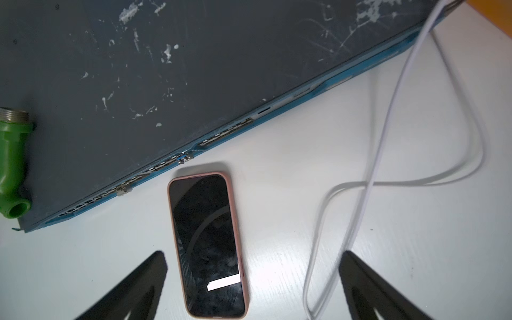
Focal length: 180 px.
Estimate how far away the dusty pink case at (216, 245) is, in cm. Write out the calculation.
True size ≈ 7.7 cm
Opposite edges: (176, 252), (241, 242)
Apparent size = sqrt((241 - 176)^2 + (252 - 242)^2) = 66 px
Distance from the camera = focal length * true size / apparent size = 180 * 7.7 / 66 = 21.0 cm
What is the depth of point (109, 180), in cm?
18.1
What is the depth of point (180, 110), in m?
0.163
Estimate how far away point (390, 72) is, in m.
0.167
